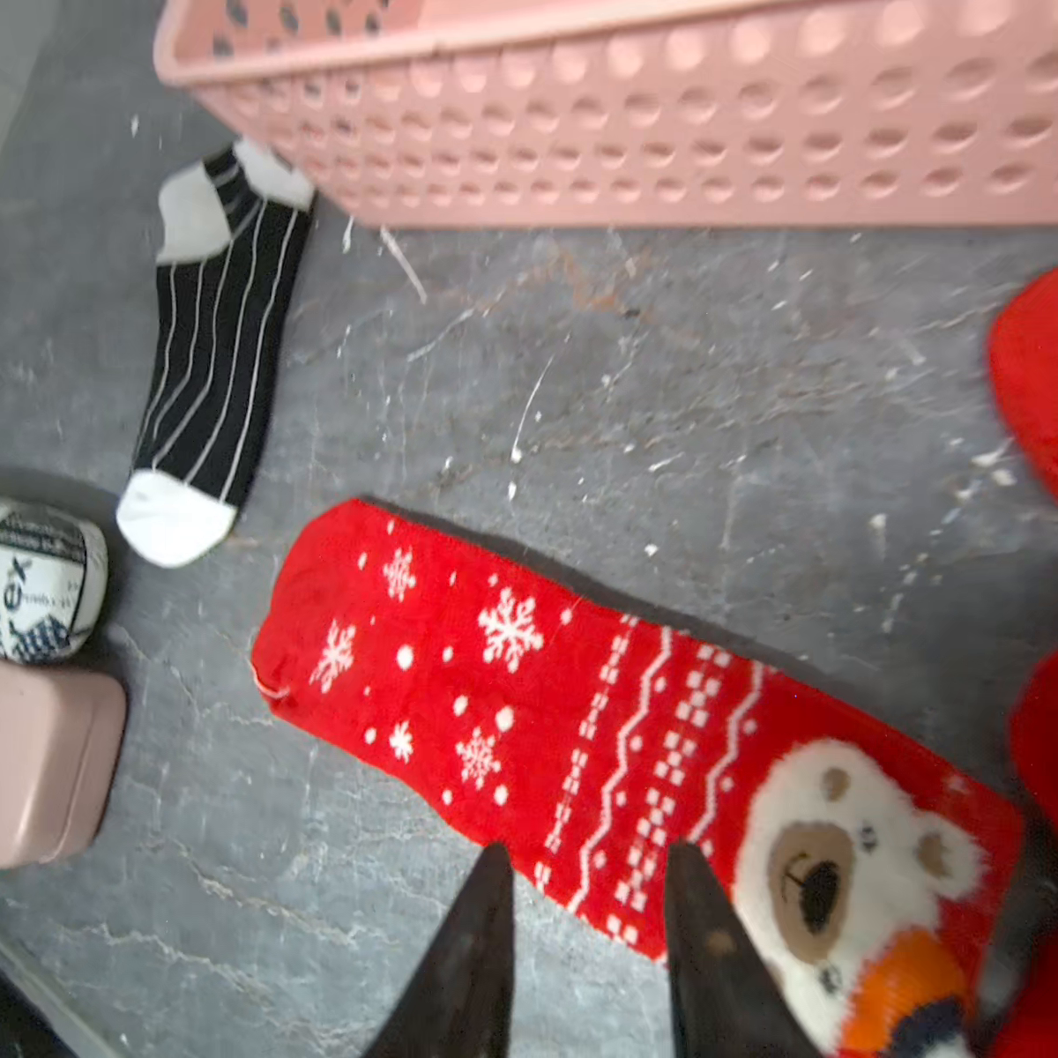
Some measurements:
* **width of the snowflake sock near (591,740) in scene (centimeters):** 7.8
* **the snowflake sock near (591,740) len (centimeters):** 23.4
